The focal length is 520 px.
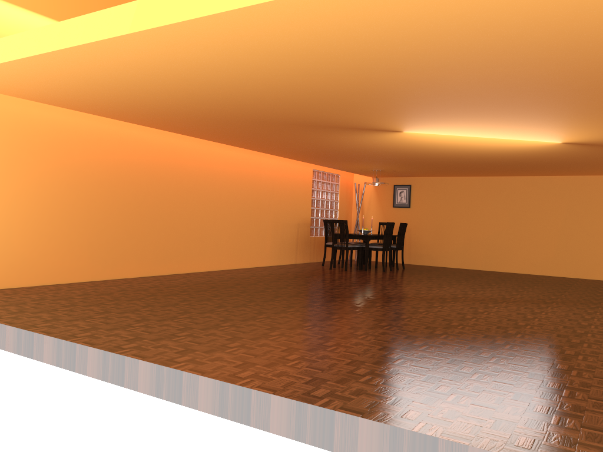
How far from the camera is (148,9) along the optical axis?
2707mm

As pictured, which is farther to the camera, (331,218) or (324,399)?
(331,218)

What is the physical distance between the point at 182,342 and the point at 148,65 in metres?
1.77

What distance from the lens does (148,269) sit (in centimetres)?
636

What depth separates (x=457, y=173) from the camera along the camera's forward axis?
9.18 m

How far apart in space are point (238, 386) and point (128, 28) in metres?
1.94

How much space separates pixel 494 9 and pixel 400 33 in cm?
48

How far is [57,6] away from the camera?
523 centimetres

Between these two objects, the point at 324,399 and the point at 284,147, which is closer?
the point at 324,399

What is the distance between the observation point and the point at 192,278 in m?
6.39

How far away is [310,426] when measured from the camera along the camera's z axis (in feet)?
7.07

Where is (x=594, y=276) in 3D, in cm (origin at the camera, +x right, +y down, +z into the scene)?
(482, 83, 859)

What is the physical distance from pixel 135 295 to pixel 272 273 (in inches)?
110

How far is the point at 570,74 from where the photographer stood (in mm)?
3168

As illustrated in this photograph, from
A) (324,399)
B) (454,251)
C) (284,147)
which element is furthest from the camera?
(454,251)

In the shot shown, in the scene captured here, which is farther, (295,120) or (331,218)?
(331,218)

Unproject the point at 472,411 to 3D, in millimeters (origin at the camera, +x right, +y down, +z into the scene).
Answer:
(704, 765, 2149)

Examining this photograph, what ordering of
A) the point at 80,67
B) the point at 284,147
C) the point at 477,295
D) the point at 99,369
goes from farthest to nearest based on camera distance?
the point at 284,147 > the point at 477,295 > the point at 80,67 > the point at 99,369

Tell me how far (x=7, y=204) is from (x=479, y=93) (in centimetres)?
425

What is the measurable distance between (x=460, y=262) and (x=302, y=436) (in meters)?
8.14

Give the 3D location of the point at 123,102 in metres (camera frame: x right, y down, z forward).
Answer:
(-1.54, -1.07, 4.53)

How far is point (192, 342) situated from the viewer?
313 centimetres

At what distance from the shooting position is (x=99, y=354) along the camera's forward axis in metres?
2.87
